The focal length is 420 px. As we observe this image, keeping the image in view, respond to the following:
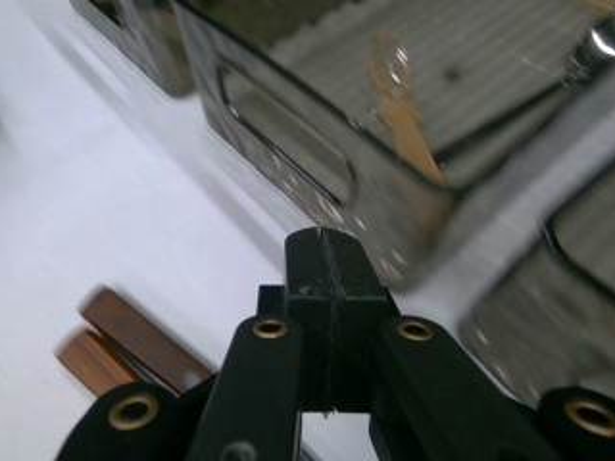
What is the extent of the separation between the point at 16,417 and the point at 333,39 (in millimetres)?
265

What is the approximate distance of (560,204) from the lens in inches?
7.86

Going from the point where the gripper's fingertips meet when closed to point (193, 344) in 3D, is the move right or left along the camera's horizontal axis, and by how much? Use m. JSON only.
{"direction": "left", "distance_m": 0.048}

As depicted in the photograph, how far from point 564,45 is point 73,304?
1.012 ft

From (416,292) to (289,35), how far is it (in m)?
0.180

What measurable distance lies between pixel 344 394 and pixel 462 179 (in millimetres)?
160

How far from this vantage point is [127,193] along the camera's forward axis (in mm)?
211

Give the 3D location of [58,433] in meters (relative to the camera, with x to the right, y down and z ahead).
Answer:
(-0.096, 0.078, 0.153)

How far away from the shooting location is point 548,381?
0.460 ft

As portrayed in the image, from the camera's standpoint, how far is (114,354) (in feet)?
0.520

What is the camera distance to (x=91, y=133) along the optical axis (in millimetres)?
234

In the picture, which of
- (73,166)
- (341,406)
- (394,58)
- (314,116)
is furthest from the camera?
(394,58)

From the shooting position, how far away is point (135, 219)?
0.202m

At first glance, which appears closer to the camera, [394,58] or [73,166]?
[73,166]

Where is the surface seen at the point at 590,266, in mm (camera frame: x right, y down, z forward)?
(119, 15, 185)

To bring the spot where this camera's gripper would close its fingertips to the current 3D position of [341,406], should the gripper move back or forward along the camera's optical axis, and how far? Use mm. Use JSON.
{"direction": "back", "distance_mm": 36}

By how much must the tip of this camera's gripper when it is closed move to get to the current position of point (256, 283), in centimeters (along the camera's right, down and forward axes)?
(-2.3, 1.7, 7.0)

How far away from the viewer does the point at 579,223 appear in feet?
0.641

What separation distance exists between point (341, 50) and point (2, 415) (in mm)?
260

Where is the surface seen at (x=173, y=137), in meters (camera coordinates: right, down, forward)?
(-0.075, -0.052, 0.230)

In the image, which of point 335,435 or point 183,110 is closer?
point 335,435

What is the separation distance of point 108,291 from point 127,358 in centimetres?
3.0

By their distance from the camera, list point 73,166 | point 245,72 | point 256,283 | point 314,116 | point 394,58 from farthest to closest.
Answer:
point 394,58 → point 73,166 → point 256,283 → point 245,72 → point 314,116

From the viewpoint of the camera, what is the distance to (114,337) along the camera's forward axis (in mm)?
160

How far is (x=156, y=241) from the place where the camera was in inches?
7.69

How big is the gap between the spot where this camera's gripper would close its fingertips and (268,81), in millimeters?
74
